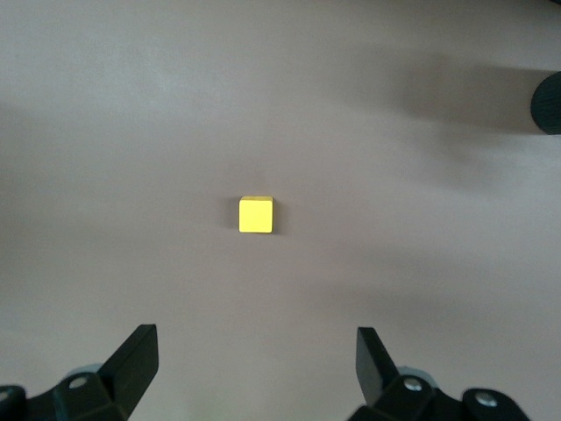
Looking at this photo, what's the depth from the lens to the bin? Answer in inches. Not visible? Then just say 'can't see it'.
can't see it
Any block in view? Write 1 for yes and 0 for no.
1
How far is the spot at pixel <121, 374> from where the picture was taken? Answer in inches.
approximately 4.6 in
